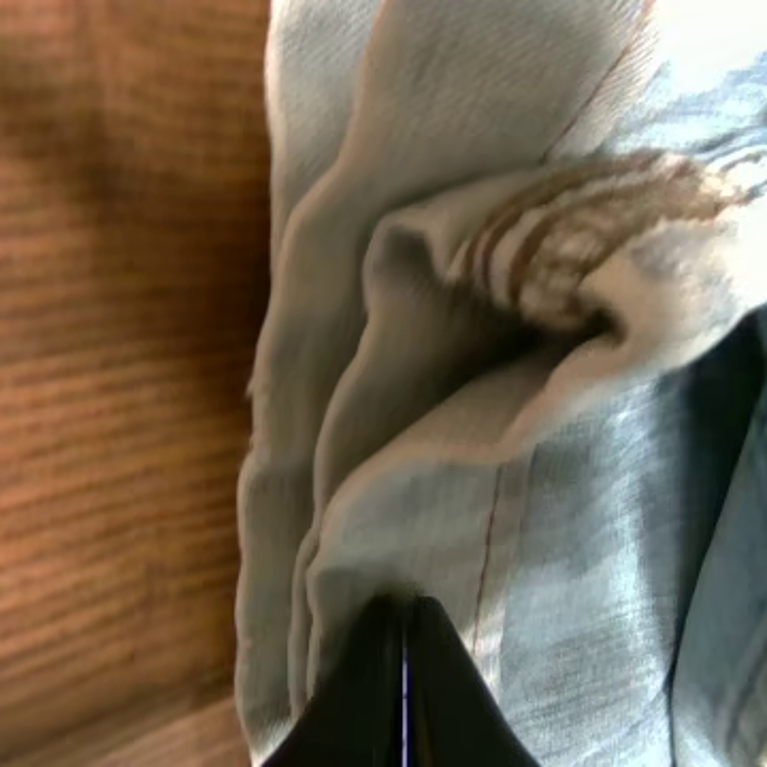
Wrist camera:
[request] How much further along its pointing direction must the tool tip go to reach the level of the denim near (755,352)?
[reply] 1.7 centimeters
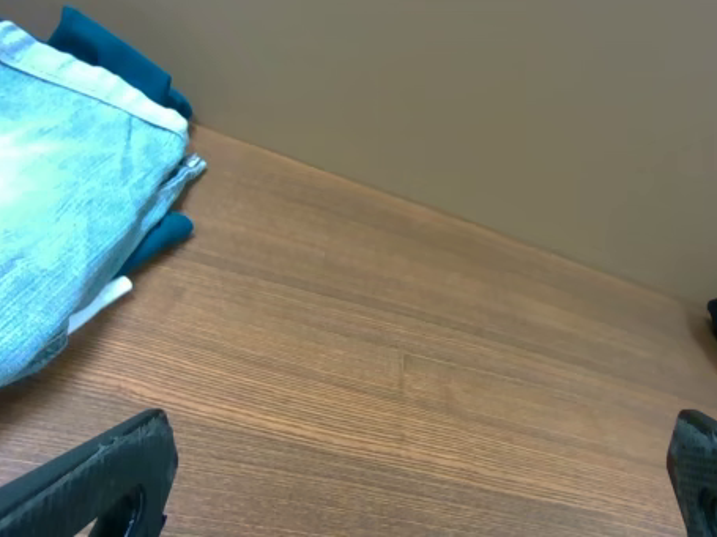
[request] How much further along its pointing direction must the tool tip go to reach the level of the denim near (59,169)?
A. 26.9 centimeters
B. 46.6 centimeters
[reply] A
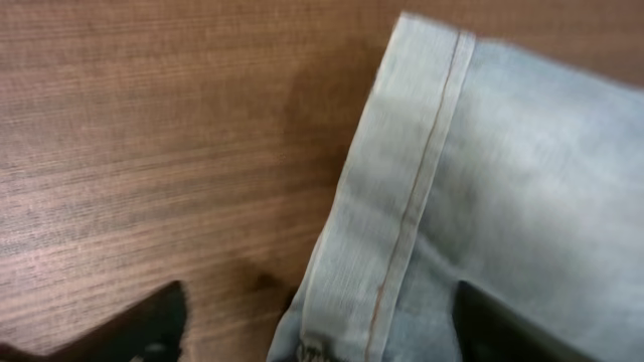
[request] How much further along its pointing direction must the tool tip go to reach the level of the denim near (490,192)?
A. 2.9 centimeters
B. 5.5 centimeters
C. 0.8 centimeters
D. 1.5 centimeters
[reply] B
